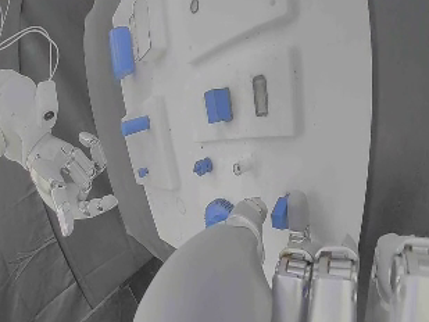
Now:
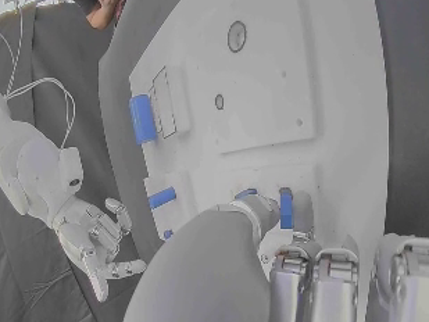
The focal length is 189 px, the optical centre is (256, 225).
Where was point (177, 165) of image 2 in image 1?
[152, 91]
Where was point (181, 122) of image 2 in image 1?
[157, 41]
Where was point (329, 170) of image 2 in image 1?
[306, 51]
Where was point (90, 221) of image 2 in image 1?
[64, 157]
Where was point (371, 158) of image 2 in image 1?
[352, 33]
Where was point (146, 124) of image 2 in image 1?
[124, 53]
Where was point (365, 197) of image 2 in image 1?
[348, 77]
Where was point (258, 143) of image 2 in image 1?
[231, 35]
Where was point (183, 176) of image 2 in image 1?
[158, 99]
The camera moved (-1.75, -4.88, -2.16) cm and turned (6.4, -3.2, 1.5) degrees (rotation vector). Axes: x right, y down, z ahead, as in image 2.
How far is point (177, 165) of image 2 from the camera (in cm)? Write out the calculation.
Same point in image 1: (152, 91)
Lens distortion: too large to triangulate
Estimated depth ≈ 25.7 cm
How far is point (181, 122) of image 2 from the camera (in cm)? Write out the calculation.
Same point in image 1: (157, 41)
Lens distortion: too large to triangulate
Estimated depth ≈ 20.1 cm
